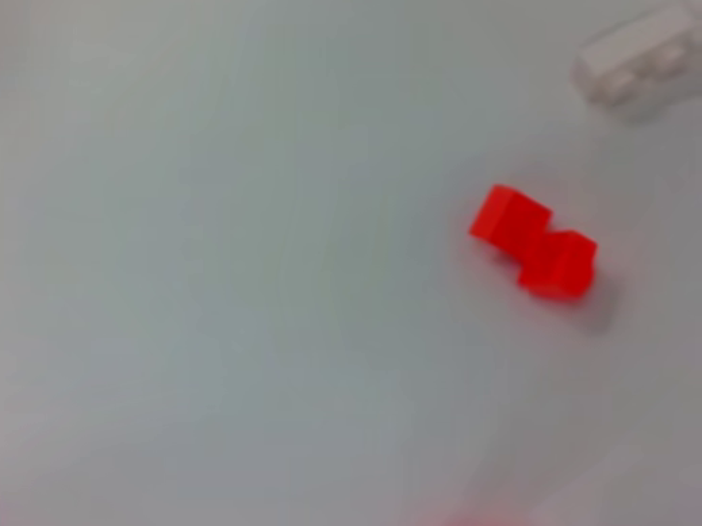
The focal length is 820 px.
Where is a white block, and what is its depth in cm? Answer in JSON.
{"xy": [649, 49], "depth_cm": 23.2}
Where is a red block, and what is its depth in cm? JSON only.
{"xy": [510, 222], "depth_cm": 22.7}
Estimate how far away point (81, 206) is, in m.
0.266
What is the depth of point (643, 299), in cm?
22.8
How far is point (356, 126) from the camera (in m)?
0.256
